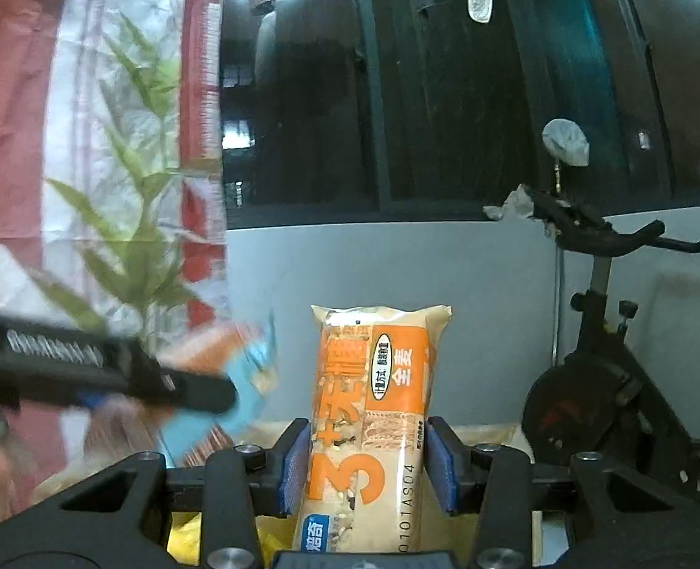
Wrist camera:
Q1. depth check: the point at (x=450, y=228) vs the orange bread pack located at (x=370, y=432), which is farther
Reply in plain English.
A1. Between the point at (x=450, y=228) and the orange bread pack located at (x=370, y=432), the greater distance from the camera belongs to the point at (x=450, y=228).

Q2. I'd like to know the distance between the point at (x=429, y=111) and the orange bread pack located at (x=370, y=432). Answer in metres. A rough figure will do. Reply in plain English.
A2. A straight line from the point at (x=429, y=111) to the orange bread pack located at (x=370, y=432) would be 1.64 metres long.

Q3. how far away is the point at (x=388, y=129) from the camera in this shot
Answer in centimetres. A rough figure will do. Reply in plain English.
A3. The point at (x=388, y=129) lies at roughly 150 centimetres from the camera.

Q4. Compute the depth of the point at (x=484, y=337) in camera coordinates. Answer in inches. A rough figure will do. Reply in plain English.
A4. From the lens, the point at (x=484, y=337) is about 57 inches away.

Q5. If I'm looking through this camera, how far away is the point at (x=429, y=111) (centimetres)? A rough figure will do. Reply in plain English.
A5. Along the camera's viewing axis, the point at (x=429, y=111) is 158 centimetres out.

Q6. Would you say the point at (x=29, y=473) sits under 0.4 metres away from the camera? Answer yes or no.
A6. no

